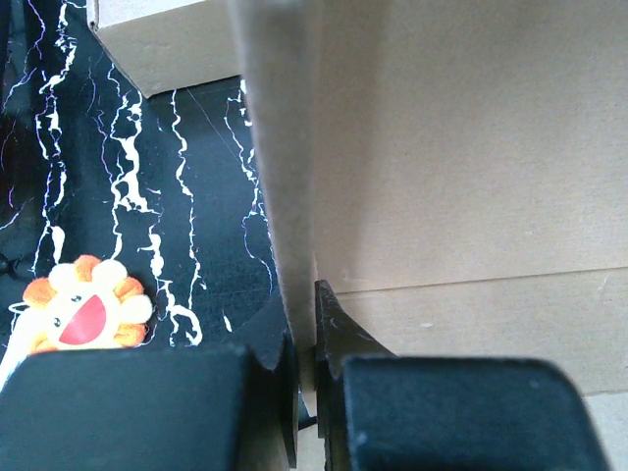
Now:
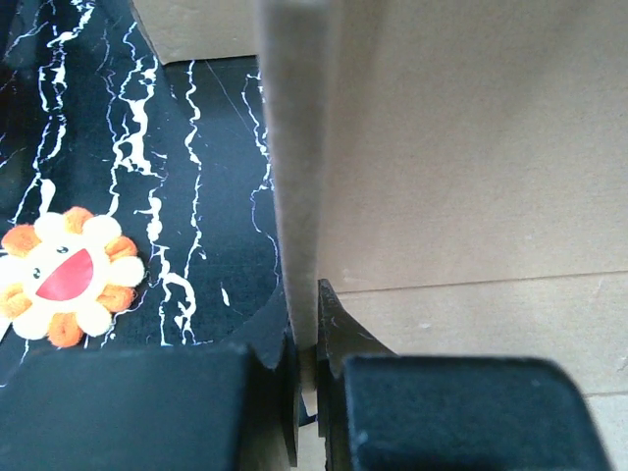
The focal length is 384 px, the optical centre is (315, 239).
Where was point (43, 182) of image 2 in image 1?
[53, 229]
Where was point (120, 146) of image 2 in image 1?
[117, 186]
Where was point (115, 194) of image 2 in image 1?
[118, 234]
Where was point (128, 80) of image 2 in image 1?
[116, 118]
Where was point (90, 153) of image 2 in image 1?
[91, 196]
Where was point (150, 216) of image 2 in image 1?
[152, 252]
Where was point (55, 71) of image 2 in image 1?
[49, 117]
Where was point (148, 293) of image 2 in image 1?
[158, 327]
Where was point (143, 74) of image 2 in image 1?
[130, 109]
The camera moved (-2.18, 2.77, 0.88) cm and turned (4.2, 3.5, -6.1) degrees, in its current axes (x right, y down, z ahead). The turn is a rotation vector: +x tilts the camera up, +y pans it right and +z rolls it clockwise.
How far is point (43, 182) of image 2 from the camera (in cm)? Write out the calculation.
Same point in image 1: (53, 229)
Lens distortion: small
Corrected for the turn = (53, 229) rotated by (-4.2, -3.5, 6.1) degrees = (19, 227)
Disparity in y = 227 − 182 = 45 px
Pixels from centre = 227 − 239 = -12 px
Depth = (focal length × move down − pixels from centre × move ahead) / disparity = (384 × 2.77 − (-12) × 0.88) / 45 = (1063.68 − (-10.56)) / 45 = 1074.24 / 45 = 23.9 cm
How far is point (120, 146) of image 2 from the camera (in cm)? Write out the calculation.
Same point in image 1: (117, 186)
Lens distortion: small
Corrected for the turn = (117, 186) rotated by (-4.2, -3.5, 6.1) degrees = (94, 191)
Disparity in y = 191 − 146 = 45 px
Pixels from centre = 191 − 239 = -48 px
Depth = (focal length × move down − pixels from centre × move ahead) / disparity = (384 × 2.77 − (-48) × 0.88) / 45 = (1063.68 − (-42.24)) / 45 = 1105.92 / 45 = 24.6 cm
